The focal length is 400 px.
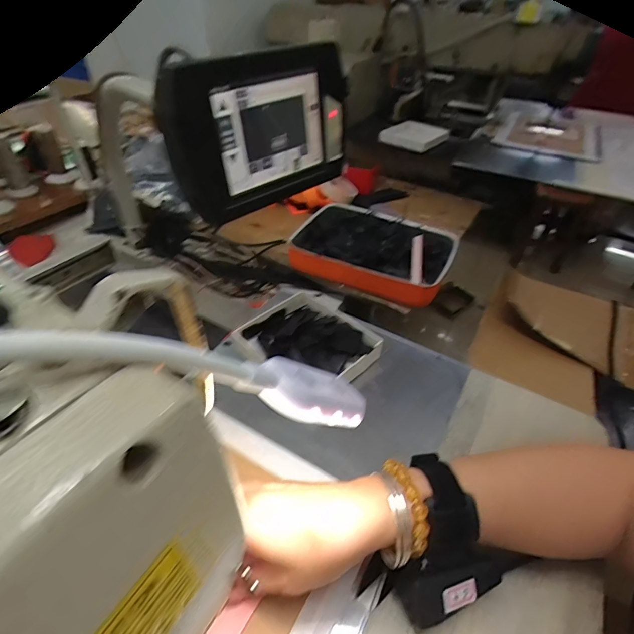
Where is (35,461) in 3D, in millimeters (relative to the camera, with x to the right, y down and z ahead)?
(-66, 34, 94)

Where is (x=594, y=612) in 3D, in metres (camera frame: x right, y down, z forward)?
(0.203, 0.216, 0.292)

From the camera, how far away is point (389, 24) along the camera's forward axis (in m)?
1.092

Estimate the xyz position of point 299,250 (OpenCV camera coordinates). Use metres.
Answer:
(-0.029, -0.113, 0.677)

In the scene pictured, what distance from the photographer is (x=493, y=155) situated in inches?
38.44

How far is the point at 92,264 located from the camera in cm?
51.9

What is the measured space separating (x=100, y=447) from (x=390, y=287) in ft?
1.861

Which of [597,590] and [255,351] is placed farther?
[255,351]

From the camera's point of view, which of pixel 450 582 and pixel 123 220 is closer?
pixel 450 582

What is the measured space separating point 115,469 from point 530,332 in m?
0.778

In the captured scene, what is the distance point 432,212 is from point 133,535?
0.964 meters

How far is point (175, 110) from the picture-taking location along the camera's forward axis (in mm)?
300

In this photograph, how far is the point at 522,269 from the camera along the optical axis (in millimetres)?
2075

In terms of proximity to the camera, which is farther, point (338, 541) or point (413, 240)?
point (413, 240)

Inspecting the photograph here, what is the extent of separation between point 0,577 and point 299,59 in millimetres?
392

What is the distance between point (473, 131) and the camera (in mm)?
1134

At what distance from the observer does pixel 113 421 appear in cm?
10.4

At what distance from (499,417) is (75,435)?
1.415 feet

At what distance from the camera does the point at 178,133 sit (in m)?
0.309

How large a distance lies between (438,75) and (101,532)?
1.292 metres

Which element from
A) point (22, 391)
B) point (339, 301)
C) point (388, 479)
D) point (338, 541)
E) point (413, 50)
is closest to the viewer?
point (22, 391)

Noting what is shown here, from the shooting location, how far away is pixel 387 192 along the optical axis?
989 millimetres

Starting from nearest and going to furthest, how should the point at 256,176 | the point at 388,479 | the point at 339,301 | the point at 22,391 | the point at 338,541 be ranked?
the point at 22,391, the point at 338,541, the point at 388,479, the point at 256,176, the point at 339,301
